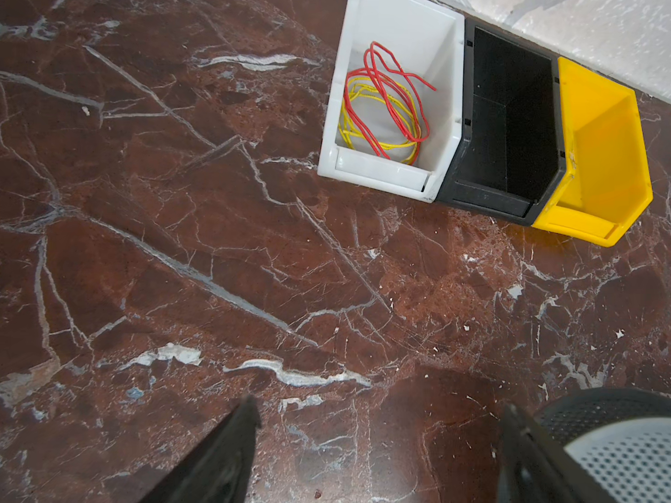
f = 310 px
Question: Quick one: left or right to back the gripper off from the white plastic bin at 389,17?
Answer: Left

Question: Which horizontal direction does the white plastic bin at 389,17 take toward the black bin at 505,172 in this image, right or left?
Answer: Right

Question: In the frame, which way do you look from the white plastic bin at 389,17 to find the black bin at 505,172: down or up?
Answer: Down

